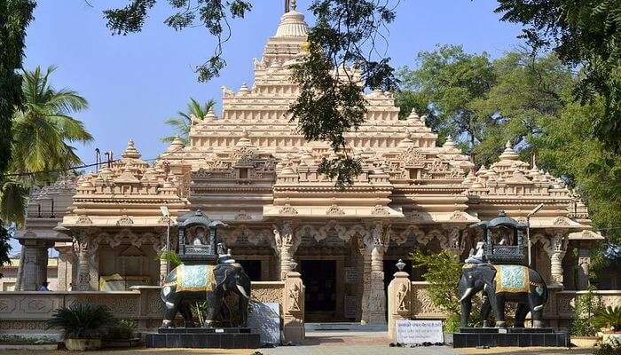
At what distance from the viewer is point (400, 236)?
3569 cm

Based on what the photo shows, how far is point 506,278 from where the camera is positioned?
23000 millimetres

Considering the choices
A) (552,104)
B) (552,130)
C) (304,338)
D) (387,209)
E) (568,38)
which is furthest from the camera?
(552,104)

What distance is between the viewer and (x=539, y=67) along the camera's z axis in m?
57.0

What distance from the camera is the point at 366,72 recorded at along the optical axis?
19219 mm

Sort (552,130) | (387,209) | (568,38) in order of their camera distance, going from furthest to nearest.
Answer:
(552,130) > (387,209) > (568,38)

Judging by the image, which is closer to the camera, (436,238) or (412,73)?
(436,238)

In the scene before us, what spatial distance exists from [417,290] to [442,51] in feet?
131

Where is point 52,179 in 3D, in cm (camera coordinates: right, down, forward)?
(-1096, 9, 4816)

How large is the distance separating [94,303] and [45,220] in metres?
16.5

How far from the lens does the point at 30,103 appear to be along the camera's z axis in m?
42.8

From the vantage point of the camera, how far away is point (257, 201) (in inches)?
1404

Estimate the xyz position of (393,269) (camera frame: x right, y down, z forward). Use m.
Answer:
(2.78, 3.08, 38.03)

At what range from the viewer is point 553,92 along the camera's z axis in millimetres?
53688

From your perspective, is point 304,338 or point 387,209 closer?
point 304,338

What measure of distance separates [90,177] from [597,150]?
16708 millimetres

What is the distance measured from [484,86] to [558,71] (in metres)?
6.89

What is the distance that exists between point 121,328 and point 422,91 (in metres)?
42.2

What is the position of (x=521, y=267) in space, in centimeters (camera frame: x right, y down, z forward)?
(432, 185, 2325)

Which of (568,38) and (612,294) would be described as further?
(612,294)

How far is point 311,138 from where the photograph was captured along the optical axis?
64.7ft

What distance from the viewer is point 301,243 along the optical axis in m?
37.7

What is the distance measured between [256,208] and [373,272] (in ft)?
14.6
